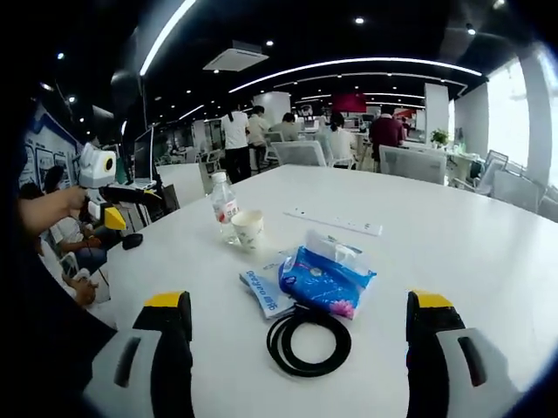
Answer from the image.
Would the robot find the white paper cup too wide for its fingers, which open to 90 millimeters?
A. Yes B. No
B
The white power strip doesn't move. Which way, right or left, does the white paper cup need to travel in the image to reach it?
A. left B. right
B
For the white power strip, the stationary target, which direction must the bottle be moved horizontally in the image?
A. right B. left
A
